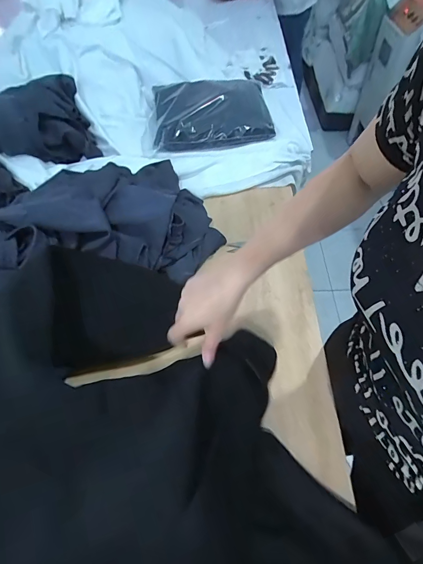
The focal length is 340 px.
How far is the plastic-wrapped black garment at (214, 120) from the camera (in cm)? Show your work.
Edge pixels: (155, 120), (270, 113)
Real size ≈ 32.4 cm
Size in pixels = √((270 − 155)² + (120 − 113)²) = 115 px
Depth = focal length × real size / size in pixels = 340 × 32.4 / 115 = 95.8 cm
